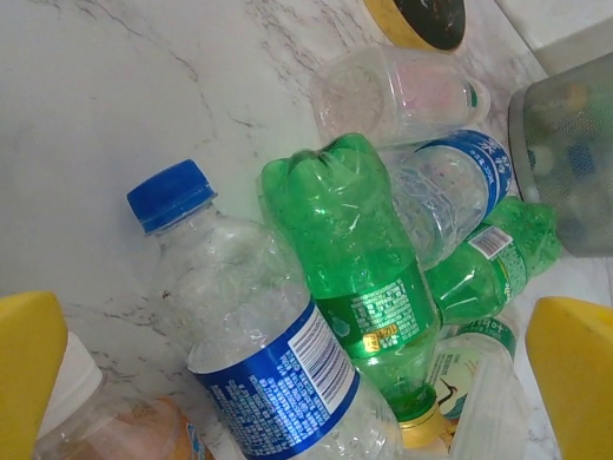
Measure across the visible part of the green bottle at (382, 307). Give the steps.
Actual span: about 14.6 cm
Opposite edges: (304, 151), (432, 408)
Apparent span = sqrt((432 - 304)^2 + (408 - 151)^2) = 287 px
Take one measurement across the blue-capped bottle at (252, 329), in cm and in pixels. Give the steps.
Actual span: about 5.3 cm
Opposite edges: (190, 368), (309, 294)
Apparent span = sqrt((309 - 190)^2 + (368 - 294)^2) = 140 px
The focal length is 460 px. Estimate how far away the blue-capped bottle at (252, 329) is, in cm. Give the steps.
Depth = focal length * actual span / apparent span = 460 * 5.3 / 140 = 17.4 cm
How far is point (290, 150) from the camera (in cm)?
26.5
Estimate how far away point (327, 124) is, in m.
0.28
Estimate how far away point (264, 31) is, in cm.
27.1
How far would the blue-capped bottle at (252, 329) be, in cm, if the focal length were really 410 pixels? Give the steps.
Depth = focal length * actual span / apparent span = 410 * 5.3 / 140 = 15.5 cm
